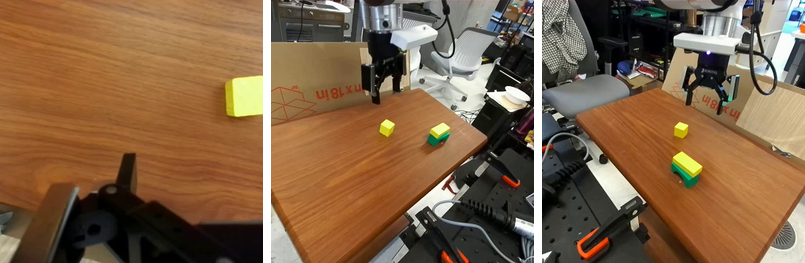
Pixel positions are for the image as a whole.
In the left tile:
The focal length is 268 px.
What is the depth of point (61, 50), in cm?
24.8
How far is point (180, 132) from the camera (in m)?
0.25
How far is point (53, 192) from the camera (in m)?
0.11
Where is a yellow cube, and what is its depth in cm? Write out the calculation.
Position in the image: (249, 96)
Endpoints: (247, 76), (251, 115)
Size in the image = sqrt((251 - 247)^2 + (115 - 76)^2) = 39 px
Actual size ≈ 3.0 cm
Distance from the camera = focal length * actual size / size in the image = 268 * 3.0 / 39 = 20.6 cm
